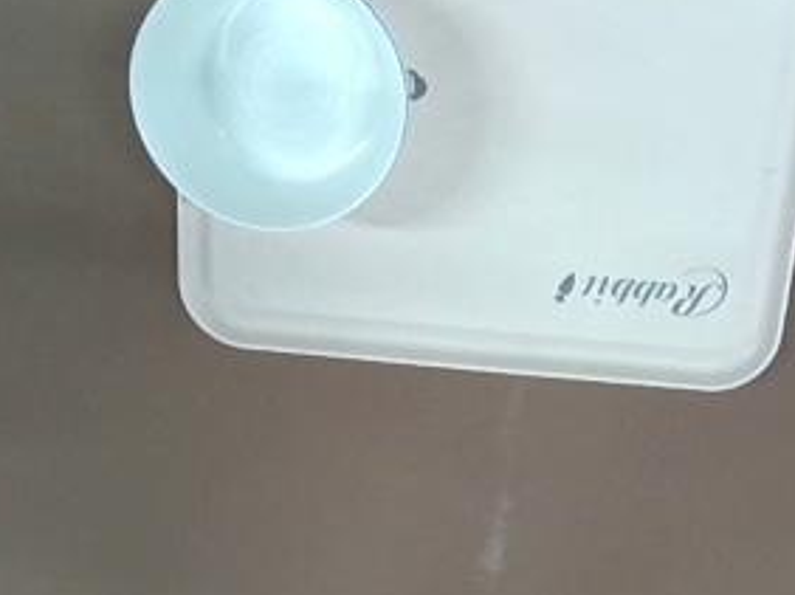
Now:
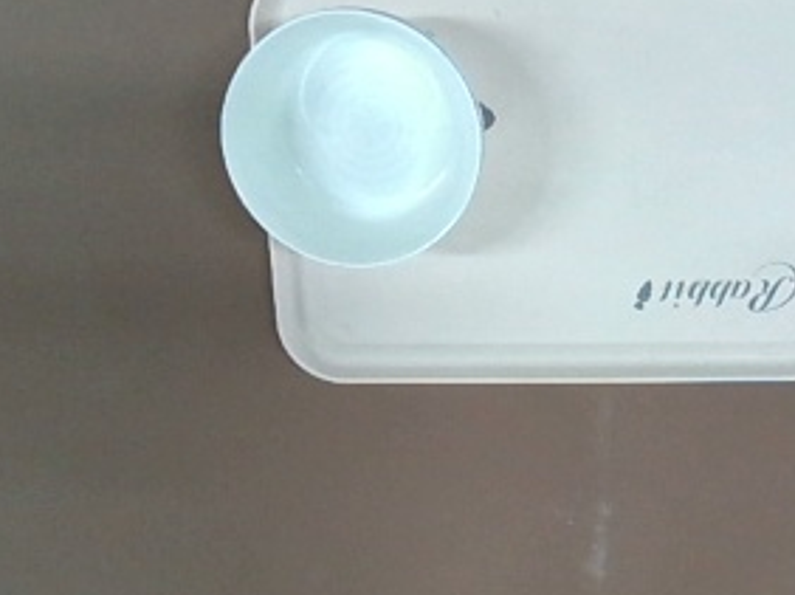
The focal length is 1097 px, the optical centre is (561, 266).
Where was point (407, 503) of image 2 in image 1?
[301, 478]
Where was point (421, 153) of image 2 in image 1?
[344, 117]
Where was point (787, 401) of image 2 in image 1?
[702, 411]
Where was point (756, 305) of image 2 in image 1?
[681, 310]
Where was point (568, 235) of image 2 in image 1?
[492, 218]
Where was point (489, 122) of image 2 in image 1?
[419, 91]
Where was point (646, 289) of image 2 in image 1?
[569, 281]
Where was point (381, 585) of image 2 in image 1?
[268, 559]
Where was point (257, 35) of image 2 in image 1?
out of view
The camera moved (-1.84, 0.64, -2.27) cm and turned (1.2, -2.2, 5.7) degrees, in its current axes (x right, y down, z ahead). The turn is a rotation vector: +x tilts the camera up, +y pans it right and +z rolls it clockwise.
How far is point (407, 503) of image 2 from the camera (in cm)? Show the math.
Same point in image 1: (301, 478)
Lens distortion: small
With the camera's turn undone = (301, 478) rotated by (-1.2, 2.2, -5.7) degrees = (367, 523)
Shift in x = 367 − 407 = -40 px
Pixels from centre = 367 − 561 = -194 px
Depth = (focal length × move right − pixels from centre × move ahead) ÷ shift = (1097 × (-1.84) − (-194) × (-2.27)) ÷ (-40) = (-2018.48 − 440.38) ÷ (-40) = -2458.86 ÷ (-40) = 61.5 cm
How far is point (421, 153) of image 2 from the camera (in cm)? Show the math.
Same point in image 1: (344, 117)
Lens distortion: small
With the camera's turn undone = (344, 117) rotated by (-1.2, 2.2, -5.7) degrees = (375, 161)
Shift in x = 375 − 421 = -46 px
Pixels from centre = 375 − 561 = -186 px
Depth = (focal length × move right − pixels from centre × move ahead) ÷ shift = (1097 × (-1.84) − (-186) × (-2.27)) ÷ (-46) = (-2018.48 − 422.22) ÷ (-46) = -2440.7 ÷ (-46) = 53.1 cm
